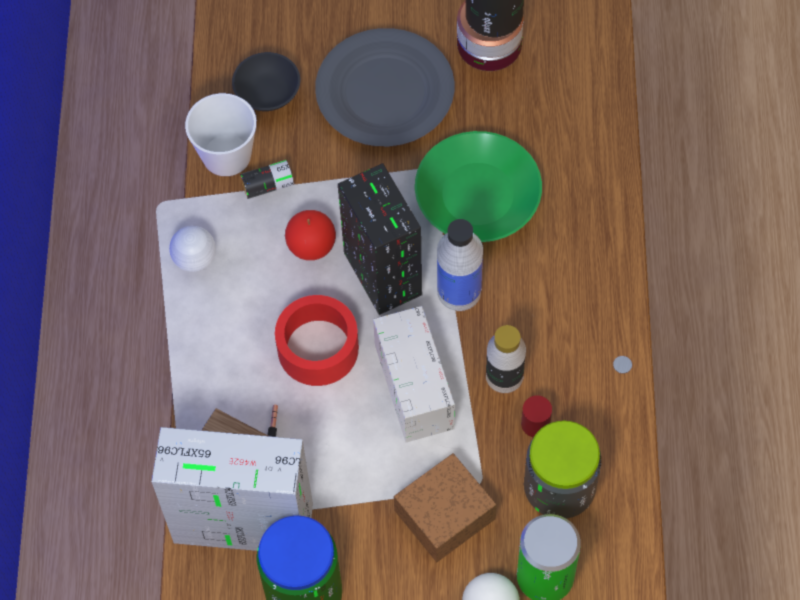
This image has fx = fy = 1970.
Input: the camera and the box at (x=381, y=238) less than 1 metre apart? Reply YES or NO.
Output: NO
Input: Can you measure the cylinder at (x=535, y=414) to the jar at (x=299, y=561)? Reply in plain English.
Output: It's about 0.36 metres.
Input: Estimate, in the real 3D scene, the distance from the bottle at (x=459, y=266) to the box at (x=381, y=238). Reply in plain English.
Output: About 0.11 metres apart.
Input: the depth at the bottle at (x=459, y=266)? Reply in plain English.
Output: The depth is 2.32 metres.
